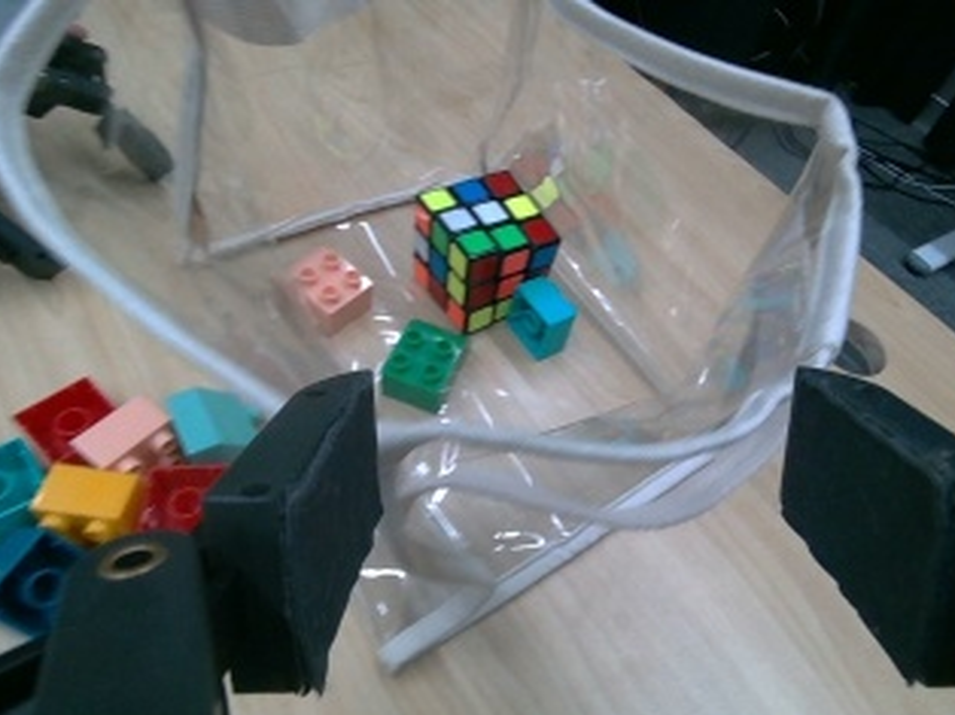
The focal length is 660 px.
To fit around the teal block @ (x=424, y=357), the fingers should spread 0.031 m.
